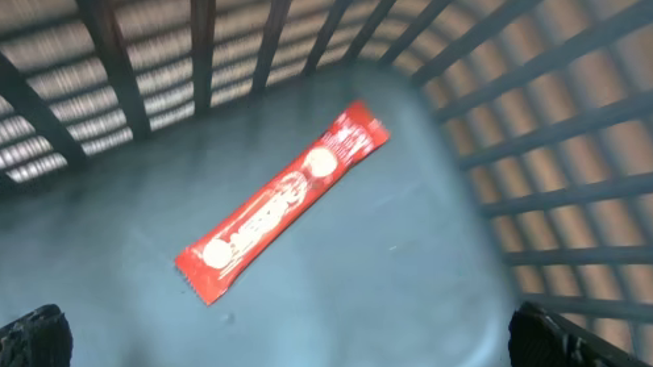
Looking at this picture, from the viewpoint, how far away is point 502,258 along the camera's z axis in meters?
0.290

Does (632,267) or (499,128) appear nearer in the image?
(632,267)

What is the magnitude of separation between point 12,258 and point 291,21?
190 mm

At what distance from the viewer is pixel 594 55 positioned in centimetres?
19.6

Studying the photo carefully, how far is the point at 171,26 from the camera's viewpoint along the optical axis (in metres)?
0.154

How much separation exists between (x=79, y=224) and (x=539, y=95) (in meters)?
0.253

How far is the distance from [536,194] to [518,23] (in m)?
0.095

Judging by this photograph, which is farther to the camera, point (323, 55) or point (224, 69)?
point (323, 55)

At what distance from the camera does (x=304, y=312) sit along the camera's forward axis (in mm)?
256

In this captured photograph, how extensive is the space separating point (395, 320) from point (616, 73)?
0.176 m

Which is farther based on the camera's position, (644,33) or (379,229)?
(379,229)

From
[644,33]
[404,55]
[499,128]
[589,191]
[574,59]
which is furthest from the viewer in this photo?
[404,55]

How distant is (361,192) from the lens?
0.278 meters

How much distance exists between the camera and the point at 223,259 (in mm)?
240

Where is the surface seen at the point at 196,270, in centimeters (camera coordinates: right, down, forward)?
(-7.4, 4.9, 23.7)

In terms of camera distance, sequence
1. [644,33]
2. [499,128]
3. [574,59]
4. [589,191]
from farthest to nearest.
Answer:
[499,128], [589,191], [574,59], [644,33]

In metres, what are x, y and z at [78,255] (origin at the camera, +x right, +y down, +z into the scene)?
(-0.135, 0.040, 0.223)

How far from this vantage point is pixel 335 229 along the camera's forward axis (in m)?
0.269

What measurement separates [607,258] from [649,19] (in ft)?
0.387

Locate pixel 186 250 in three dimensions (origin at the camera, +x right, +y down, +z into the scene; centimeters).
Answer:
(-8.0, 3.8, 23.8)

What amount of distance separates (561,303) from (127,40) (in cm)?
27.0

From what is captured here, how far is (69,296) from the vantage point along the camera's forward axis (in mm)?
218

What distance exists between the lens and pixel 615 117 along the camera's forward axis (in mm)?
200
